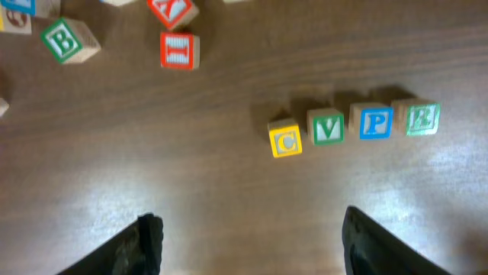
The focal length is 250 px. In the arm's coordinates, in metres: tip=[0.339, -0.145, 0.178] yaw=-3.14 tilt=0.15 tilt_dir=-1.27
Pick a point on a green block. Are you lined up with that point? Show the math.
Green block: pixel (58, 37)
Where the gripper would land: (251, 116)
Error right in the picture ≈ -0.178 m
Error up in the picture ≈ 0.078 m
Picture right, in the arm's axes = (cos(yaw), sin(yaw)) = (cos(-3.14), sin(-3.14)) = (-1.000, -0.002)
Picture up, in the arm's axes = (-sin(yaw), cos(yaw)) = (0.002, -1.000)
Move = error right * picture right + error up * picture up = -0.178 * (-1.000, -0.002) + 0.078 * (0.002, -1.000) = (0.178, -0.078) m
New position = tip + move = (0.339, -0.145) + (0.178, -0.078) = (0.517, -0.223) m
Distance to move = sqrt(0.178^2 + (-0.078)^2) = 0.194 m
Lined up (within 0.02 m)? 0.194 >= 0.02, so no
